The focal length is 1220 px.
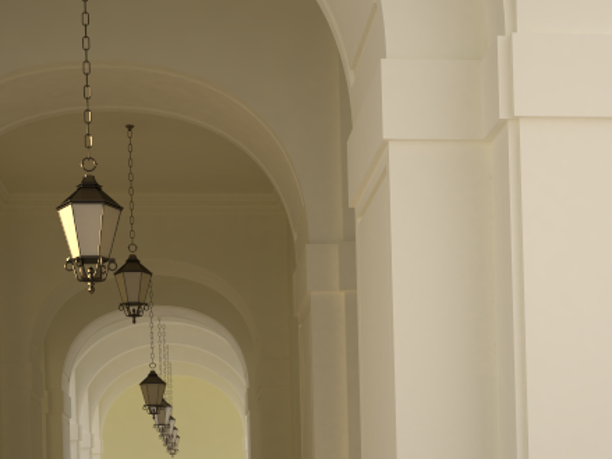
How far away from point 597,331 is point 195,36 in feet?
20.5

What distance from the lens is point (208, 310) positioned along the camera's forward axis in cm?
2403

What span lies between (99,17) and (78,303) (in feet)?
42.9

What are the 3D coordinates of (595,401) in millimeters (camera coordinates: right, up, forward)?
(1455, -844, 6064)

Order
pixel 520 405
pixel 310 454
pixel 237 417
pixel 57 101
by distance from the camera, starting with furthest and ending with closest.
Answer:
pixel 237 417 → pixel 57 101 → pixel 310 454 → pixel 520 405

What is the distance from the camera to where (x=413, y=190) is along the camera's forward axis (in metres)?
6.63

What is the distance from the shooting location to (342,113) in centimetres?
1133

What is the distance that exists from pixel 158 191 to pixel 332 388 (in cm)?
925

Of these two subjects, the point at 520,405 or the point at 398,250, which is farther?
the point at 398,250

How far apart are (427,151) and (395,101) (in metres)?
0.31

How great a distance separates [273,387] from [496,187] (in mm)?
13120

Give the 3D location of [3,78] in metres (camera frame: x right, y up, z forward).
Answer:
(-2.68, 1.29, 11.42)

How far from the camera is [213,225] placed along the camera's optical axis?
19.8m

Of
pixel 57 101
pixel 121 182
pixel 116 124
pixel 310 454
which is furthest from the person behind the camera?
pixel 121 182

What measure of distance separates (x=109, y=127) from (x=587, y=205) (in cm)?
1093

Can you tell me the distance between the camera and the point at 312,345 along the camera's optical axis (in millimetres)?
10944

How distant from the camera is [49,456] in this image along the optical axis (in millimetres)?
23126

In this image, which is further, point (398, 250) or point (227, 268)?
point (227, 268)

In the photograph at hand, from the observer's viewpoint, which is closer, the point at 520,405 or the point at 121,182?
the point at 520,405

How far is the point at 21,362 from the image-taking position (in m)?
19.1

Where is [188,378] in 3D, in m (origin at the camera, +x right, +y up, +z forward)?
(-4.35, -5.45, 45.18)

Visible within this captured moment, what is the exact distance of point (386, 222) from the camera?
265 inches

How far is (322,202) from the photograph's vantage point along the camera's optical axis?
11.2 metres
